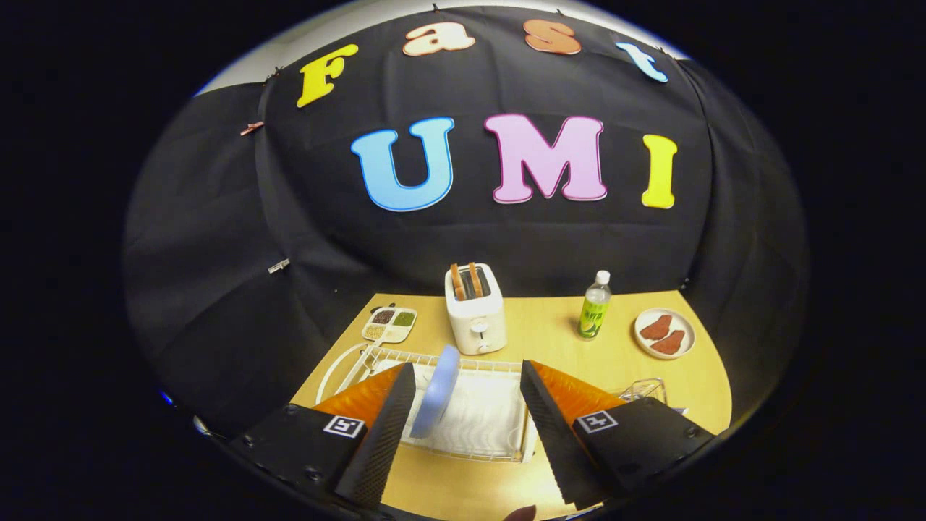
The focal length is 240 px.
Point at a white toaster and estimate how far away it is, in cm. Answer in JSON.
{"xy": [477, 313], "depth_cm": 47.4}
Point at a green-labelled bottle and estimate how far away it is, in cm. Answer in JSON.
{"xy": [599, 291], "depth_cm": 47.1}
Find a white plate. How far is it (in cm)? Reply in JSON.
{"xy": [651, 315], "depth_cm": 53.1}
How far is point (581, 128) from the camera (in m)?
0.497
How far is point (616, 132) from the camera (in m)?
0.482
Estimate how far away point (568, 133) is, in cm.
51.1
